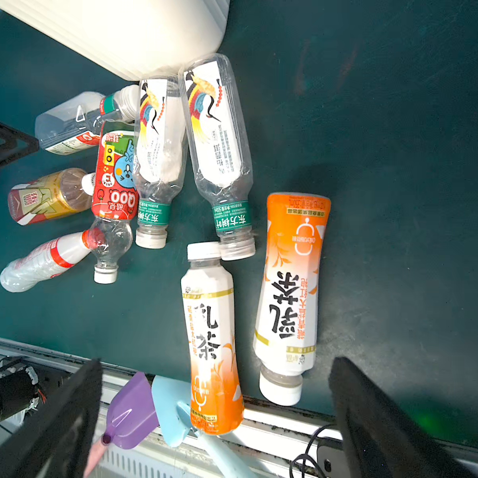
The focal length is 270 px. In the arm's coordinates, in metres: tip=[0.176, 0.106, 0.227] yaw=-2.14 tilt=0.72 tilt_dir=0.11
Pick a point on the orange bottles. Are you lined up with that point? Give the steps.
Orange bottles: at (290, 281)
Spot straight below the gripper: (298, 293)
Gap right in the image: about -0.006 m
Gap up in the image: about 0.010 m
Image right, in the arm's axes = (cos(yaw), sin(yaw)) = (cos(-2.14), sin(-2.14)) = (-0.539, -0.842)
Image up, in the arm's axes = (-sin(yaw), cos(yaw)) = (0.842, -0.539)
Move = gap right * image right + gap up * image up = -0.006 * (-0.539, -0.842) + 0.010 * (0.842, -0.539) = (0.012, 0.000) m
Goal = tip + move = (0.176, 0.106) + (0.012, 0.000) = (0.188, 0.106) m
Length of the move = sqrt(0.012^2 + 0.000^2) = 0.012 m
Lined up (within 0.02 m)? 0.012 < 0.02, so yes
